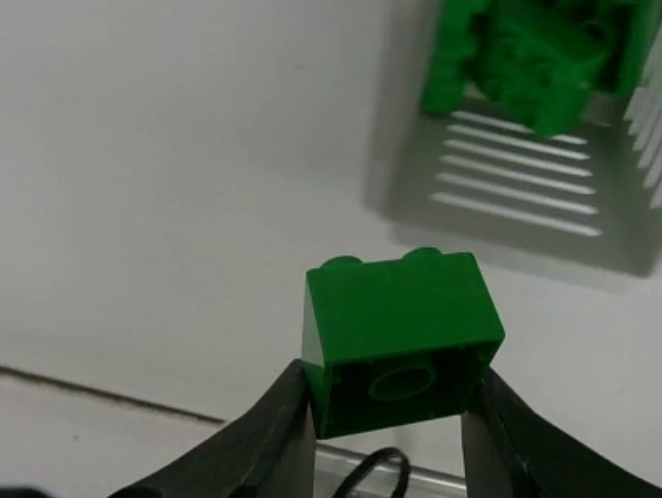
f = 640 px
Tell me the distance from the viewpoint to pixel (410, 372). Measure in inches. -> 4.9
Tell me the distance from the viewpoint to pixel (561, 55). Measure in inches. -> 7.7
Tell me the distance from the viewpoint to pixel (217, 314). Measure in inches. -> 14.1
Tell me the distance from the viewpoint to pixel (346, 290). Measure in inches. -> 4.5
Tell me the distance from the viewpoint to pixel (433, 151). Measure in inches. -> 8.3
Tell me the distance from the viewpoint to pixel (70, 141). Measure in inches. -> 12.6
